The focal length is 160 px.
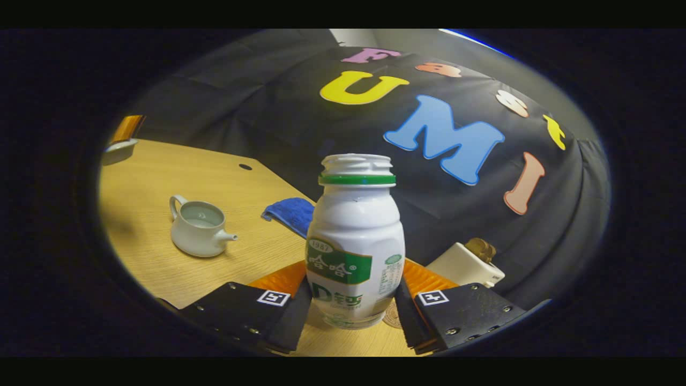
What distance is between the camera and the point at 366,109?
47.4 centimetres

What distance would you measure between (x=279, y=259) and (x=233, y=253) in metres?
0.086

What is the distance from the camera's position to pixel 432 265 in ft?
1.338

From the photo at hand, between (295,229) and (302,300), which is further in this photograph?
(295,229)

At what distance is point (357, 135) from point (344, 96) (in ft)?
0.692

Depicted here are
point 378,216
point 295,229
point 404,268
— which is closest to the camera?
point 378,216

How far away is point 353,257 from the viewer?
78 mm

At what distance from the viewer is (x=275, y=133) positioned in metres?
0.610

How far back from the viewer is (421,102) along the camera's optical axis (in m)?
0.401

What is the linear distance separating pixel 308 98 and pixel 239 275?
29.01 inches

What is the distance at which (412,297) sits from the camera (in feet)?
0.251

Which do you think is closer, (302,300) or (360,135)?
(302,300)

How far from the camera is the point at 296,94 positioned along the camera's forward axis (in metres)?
0.520

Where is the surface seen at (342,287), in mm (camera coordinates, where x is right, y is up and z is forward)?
(0, -55, 84)

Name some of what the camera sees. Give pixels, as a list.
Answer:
- round woven coaster (393, 314)
- teapot (199, 231)
- water bottle (354, 242)

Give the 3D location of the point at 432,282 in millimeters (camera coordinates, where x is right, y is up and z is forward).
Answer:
(63, -62, 89)

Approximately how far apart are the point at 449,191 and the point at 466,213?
0.113 metres

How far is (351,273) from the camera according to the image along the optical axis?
80mm
